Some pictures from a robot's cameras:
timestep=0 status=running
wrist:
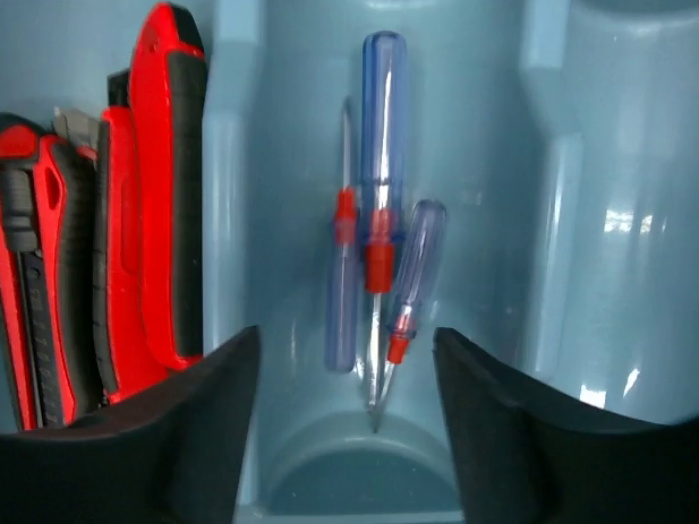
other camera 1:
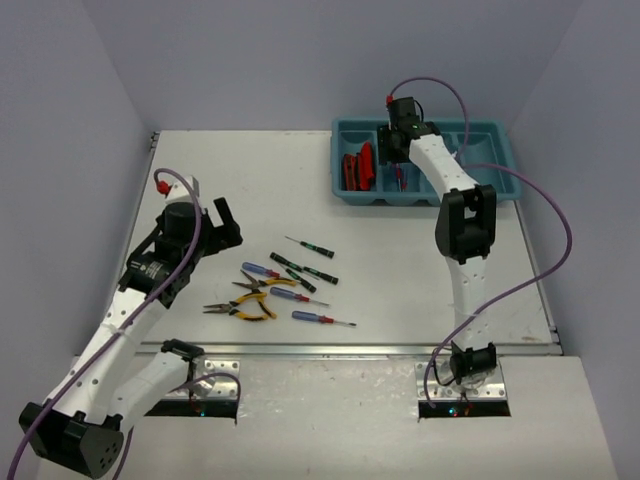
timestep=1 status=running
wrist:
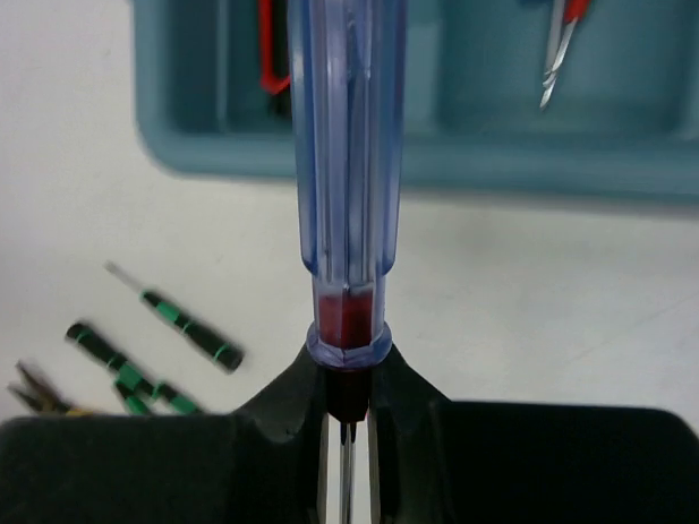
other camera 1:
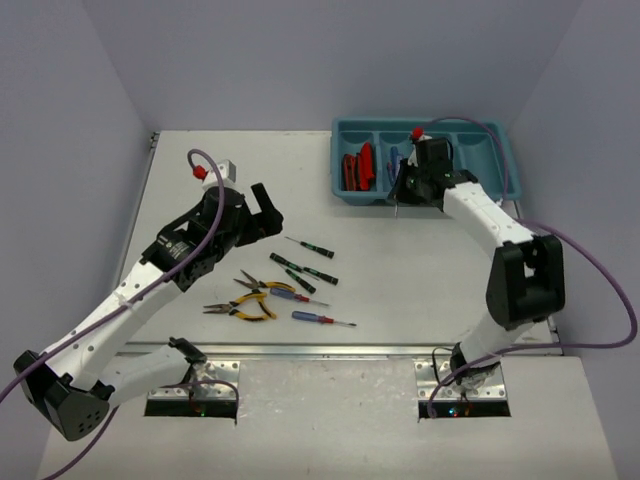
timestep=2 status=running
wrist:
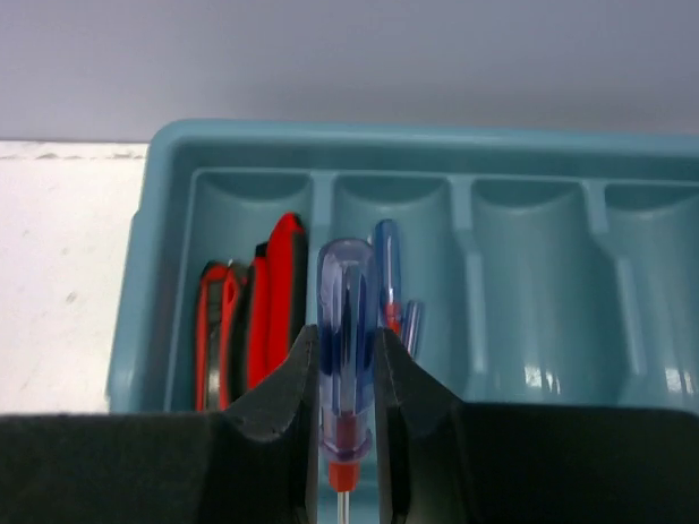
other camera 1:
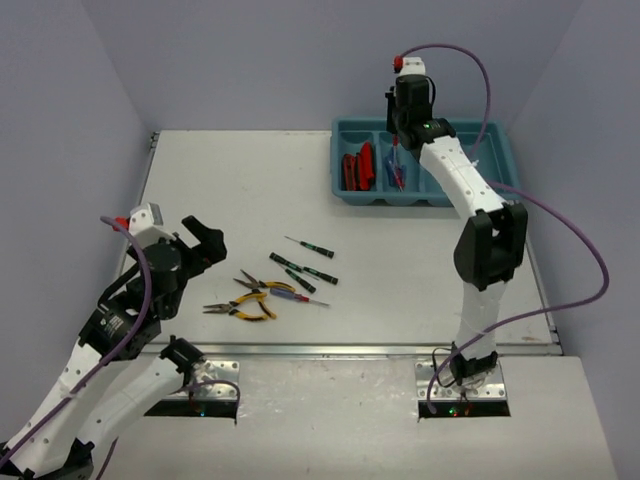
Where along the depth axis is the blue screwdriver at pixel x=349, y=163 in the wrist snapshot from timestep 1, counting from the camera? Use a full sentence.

Along the camera's viewing axis, the blue screwdriver at pixel x=349, y=163 in the wrist snapshot from timestep 1 is 8.2 centimetres out.

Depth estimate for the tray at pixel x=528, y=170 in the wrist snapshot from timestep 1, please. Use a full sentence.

The tray at pixel x=528, y=170 in the wrist snapshot from timestep 1 sits 17.3 centimetres from the camera.

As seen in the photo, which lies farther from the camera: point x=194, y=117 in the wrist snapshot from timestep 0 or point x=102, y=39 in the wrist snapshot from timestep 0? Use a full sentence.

Comparing point x=194, y=117 in the wrist snapshot from timestep 0 with point x=102, y=39 in the wrist snapshot from timestep 0, the object at greater depth is point x=102, y=39 in the wrist snapshot from timestep 0.

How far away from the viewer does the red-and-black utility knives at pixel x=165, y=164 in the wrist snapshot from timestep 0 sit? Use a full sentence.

The red-and-black utility knives at pixel x=165, y=164 in the wrist snapshot from timestep 0 has a depth from the camera of 16.7 centimetres.

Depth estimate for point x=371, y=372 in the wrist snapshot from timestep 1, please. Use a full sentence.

The picture puts point x=371, y=372 in the wrist snapshot from timestep 1 at a depth of 10.5 centimetres.

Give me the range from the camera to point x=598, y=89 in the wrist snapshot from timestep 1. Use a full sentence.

Measured from the camera, point x=598, y=89 in the wrist snapshot from timestep 1 is 22.1 centimetres away.

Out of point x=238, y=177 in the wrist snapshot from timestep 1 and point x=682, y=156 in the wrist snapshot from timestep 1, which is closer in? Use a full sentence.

Measured from the camera, the closer of point x=238, y=177 in the wrist snapshot from timestep 1 and point x=682, y=156 in the wrist snapshot from timestep 1 is point x=682, y=156 in the wrist snapshot from timestep 1.

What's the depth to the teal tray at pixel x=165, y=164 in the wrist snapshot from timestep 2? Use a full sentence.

The picture puts the teal tray at pixel x=165, y=164 in the wrist snapshot from timestep 2 at a depth of 34.6 centimetres.

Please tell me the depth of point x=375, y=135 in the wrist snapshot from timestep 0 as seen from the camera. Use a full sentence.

Relative to the camera, point x=375, y=135 in the wrist snapshot from timestep 0 sits at a depth of 20.6 centimetres.

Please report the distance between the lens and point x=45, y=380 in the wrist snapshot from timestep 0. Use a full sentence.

The distance between the camera and point x=45, y=380 in the wrist snapshot from timestep 0 comes out to 18.0 centimetres.

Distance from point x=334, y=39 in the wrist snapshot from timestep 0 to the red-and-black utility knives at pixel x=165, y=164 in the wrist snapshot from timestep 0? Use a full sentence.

A straight line from the red-and-black utility knives at pixel x=165, y=164 in the wrist snapshot from timestep 0 to point x=334, y=39 in the wrist snapshot from timestep 0 would be 9.4 centimetres long.

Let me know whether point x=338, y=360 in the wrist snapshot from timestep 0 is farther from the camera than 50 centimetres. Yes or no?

no

